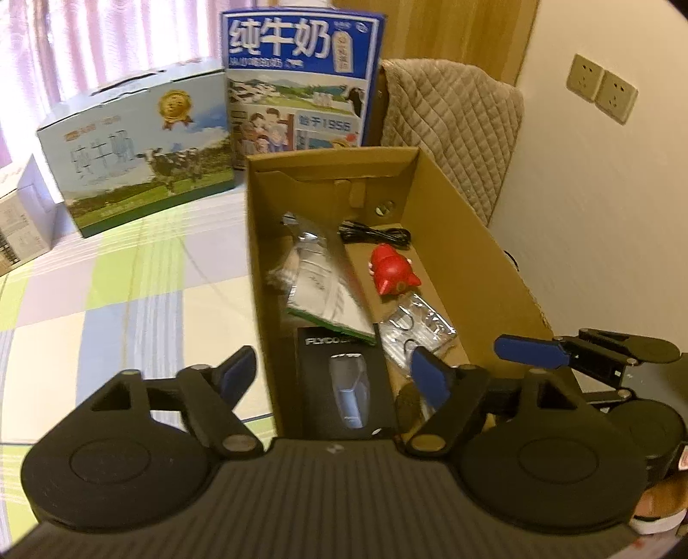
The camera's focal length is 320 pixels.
Q1. From this vantage point, how far off is the spot at pixel column 115, row 342 (mm)? No need to be exact. Just the number.
A1. 303

Q2. In three-dimensional space, how far apart are the spot at pixel column 212, row 363 and the spot at pixel column 437, row 131 (mm)? No need to be exact. Just the number.
A2. 570

Q3. What is the depth value of the spot at pixel column 225, row 284 (mm)? No need to be exact. Just the number.
A3. 371

Q4. What's the spatial distance between the spot at pixel column 502, row 402 and the spot at pixel column 307, row 42 (mm)? No need to be exact. Just the number.
A4. 436

